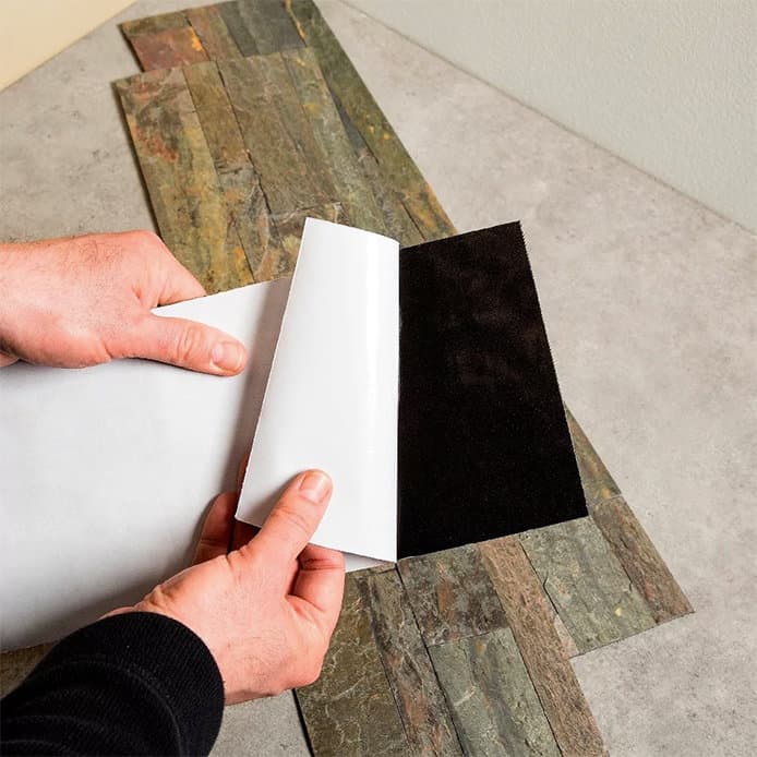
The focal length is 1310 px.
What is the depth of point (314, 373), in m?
0.622
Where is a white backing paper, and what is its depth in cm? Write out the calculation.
Pixel: (335, 388)
Opposite edges: (328, 545), (345, 228)
Span in pixels = √((345 − 328)² + (545 − 228)²) = 317 px
Physical span ≈ 15.1 cm
Depth = focal length × physical span ÷ span in pixels = 1310 × 15.1 ÷ 317 = 62.4 cm
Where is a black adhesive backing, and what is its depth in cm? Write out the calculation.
Pixel: (477, 399)
Opposite edges: (467, 236), (487, 537)
Span in pixels = √((487 − 467)² + (537 − 236)²) = 302 px
Physical span ≈ 14.6 cm
Depth = focal length × physical span ÷ span in pixels = 1310 × 14.6 ÷ 302 = 63.3 cm
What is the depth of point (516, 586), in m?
0.759
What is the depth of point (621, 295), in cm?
87.1
